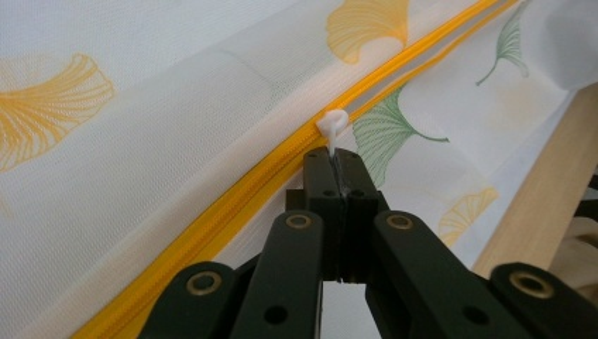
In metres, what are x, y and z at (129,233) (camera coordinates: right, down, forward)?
(-0.052, 0.020, 0.093)

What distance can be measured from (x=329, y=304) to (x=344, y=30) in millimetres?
134

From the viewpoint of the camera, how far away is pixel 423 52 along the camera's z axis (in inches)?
7.18

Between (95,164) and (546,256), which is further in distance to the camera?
(546,256)

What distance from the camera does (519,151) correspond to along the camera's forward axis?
0.21 m

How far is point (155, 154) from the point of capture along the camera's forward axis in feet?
0.32

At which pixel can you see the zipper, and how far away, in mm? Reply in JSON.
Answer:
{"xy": [212, 218], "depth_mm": 102}

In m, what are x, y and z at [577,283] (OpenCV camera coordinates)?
(0.239, 0.097, 0.261)

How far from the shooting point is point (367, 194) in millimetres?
83

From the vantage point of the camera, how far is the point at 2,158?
0.10 m

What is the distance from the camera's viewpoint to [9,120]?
10.5cm

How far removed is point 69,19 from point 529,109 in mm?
274

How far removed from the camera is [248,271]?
6.8 cm

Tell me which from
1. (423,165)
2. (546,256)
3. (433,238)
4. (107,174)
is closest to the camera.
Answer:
(433,238)

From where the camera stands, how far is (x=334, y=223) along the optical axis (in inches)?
3.22

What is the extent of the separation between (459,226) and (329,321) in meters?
0.10

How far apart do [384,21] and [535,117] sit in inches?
5.53

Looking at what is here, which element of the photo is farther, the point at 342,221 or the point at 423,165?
the point at 423,165
